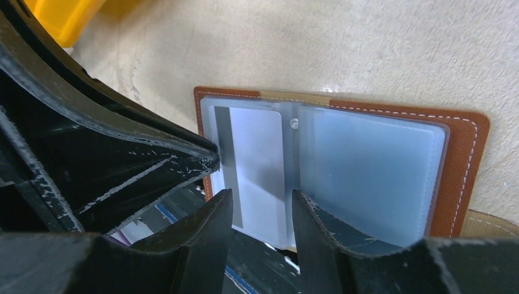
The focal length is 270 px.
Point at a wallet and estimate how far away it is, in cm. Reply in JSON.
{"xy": [380, 160], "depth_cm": 11.5}
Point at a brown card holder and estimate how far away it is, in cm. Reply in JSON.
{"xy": [467, 124], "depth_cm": 9.6}
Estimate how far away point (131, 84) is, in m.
0.233
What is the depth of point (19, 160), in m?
0.088
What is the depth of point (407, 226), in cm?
11.6
